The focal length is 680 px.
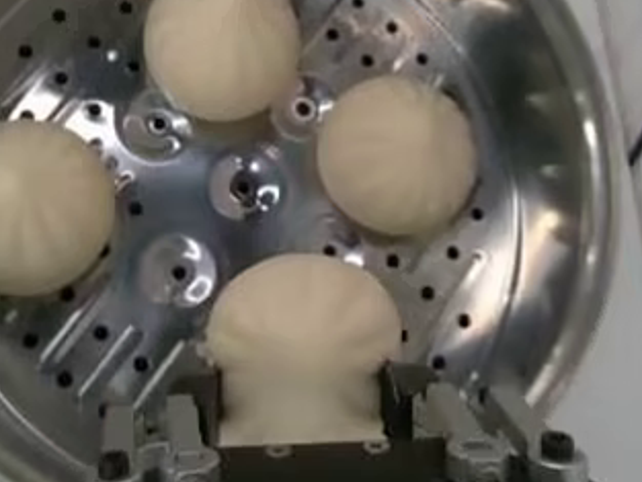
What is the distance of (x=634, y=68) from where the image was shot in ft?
1.740

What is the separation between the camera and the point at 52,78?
1.036 feet

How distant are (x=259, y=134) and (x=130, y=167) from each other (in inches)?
2.55

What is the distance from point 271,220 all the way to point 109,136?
8.8cm

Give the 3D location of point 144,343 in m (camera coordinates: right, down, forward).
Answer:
(-0.080, 0.046, 0.299)

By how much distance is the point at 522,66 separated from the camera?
1.027 feet

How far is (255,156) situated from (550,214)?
0.139 metres

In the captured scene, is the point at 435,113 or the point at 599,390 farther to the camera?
the point at 599,390

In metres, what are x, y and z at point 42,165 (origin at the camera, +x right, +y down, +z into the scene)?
(-0.115, -0.031, 0.269)

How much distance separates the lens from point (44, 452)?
24.9 centimetres

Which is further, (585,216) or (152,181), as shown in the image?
(152,181)

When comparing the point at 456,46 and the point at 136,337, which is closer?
the point at 136,337

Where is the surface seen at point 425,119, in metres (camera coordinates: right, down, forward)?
(0.045, -0.053, 0.301)

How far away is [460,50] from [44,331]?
24.4 cm

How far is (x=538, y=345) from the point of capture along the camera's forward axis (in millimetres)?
283

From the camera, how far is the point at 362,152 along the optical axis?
29.9cm

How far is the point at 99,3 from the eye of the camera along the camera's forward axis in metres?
0.327

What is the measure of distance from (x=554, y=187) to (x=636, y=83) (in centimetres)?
28.6

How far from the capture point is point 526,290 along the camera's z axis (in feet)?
1.022

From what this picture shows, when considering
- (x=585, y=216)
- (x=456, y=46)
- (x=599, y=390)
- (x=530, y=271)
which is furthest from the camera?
(x=599, y=390)

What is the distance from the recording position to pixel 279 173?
32.9 cm

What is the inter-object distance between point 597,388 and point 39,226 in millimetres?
412

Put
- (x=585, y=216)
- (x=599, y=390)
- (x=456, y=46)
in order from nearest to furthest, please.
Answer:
(x=585, y=216)
(x=456, y=46)
(x=599, y=390)
